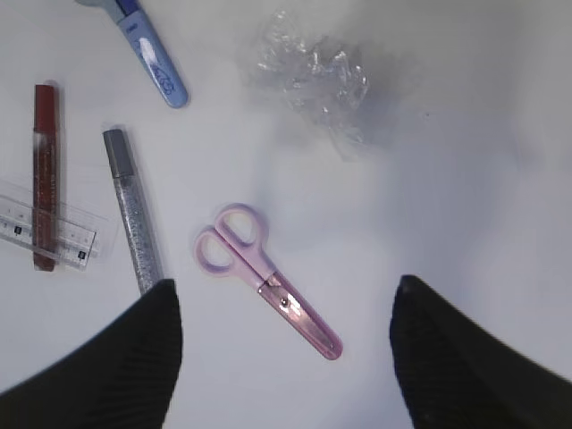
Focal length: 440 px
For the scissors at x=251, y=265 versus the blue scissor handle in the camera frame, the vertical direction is down.
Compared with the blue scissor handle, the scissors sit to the right in the photo.
